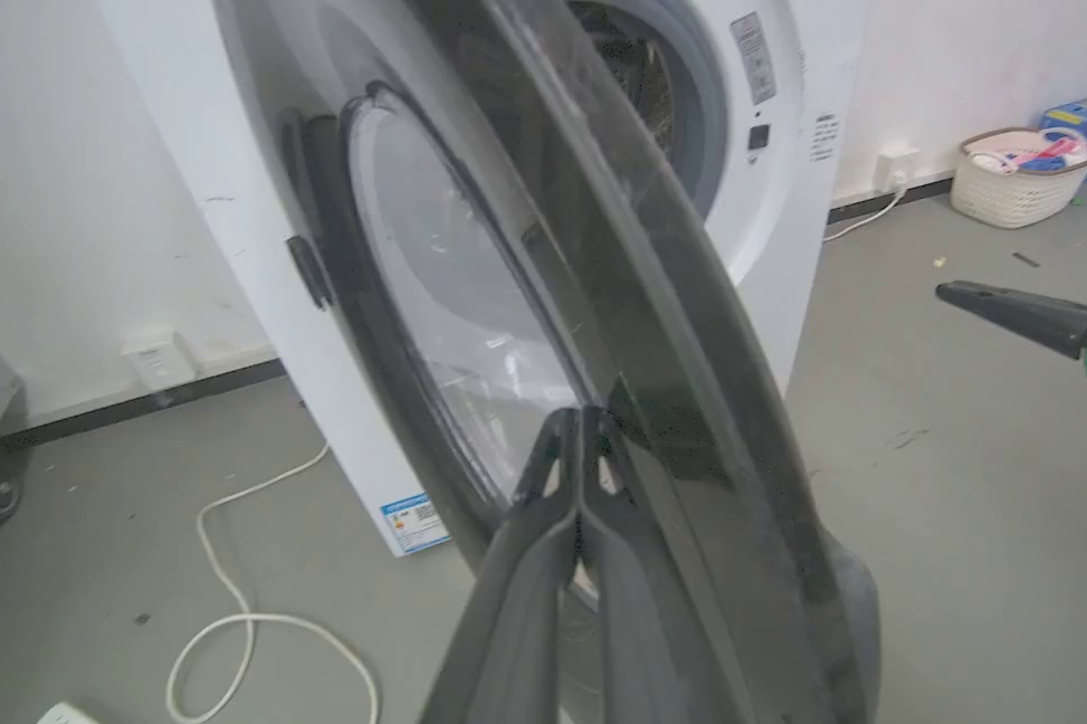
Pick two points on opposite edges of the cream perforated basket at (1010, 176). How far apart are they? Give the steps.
Real size ~ 27.7 cm
Opposite edges: (958, 163), (1075, 192)
Apparent size = sqrt((1075 - 958)**2 + (192 - 163)**2) = 121 px
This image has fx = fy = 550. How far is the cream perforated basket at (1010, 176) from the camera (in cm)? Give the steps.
Depth = focal length * real size / apparent size = 550 * 27.7 / 121 = 125.9 cm
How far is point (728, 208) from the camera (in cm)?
60.2
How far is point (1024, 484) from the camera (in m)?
0.79
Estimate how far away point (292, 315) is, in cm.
48.5
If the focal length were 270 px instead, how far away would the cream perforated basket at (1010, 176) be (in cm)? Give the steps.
Depth = focal length * real size / apparent size = 270 * 27.7 / 121 = 61.8 cm
